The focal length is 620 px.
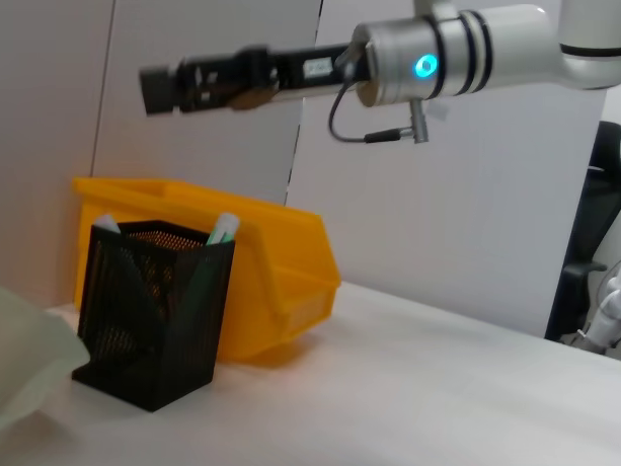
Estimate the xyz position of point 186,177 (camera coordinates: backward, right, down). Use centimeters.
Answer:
(-70.7, -14.2, -6.3)

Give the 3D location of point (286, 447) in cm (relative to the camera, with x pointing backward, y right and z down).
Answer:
(-39.4, -1.5, 13.6)

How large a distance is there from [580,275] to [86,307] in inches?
86.49

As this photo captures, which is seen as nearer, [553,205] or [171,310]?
[171,310]

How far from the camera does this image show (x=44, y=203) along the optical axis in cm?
53.0

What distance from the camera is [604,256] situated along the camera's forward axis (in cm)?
253.4

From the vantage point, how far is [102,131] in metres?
0.57

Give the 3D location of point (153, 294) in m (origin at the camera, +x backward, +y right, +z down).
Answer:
(-0.398, -0.101, 0.040)

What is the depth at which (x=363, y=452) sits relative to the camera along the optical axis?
1.334 feet

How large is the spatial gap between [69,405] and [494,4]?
0.72 metres

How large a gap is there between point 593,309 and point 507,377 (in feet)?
6.68

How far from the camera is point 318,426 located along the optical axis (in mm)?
430

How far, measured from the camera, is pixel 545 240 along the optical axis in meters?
0.84

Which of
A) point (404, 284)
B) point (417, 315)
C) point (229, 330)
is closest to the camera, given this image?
point (229, 330)

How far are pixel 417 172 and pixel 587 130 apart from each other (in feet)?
0.73

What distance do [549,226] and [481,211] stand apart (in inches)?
3.53

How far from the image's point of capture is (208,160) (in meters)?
0.74

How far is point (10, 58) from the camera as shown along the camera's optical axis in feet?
1.54

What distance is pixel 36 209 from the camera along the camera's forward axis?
1.722 ft

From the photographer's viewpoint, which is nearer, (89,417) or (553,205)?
(89,417)

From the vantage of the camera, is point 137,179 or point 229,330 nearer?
point 229,330

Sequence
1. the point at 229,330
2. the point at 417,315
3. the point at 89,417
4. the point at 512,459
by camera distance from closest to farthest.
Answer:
the point at 89,417
the point at 512,459
the point at 229,330
the point at 417,315

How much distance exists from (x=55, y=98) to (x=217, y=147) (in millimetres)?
252
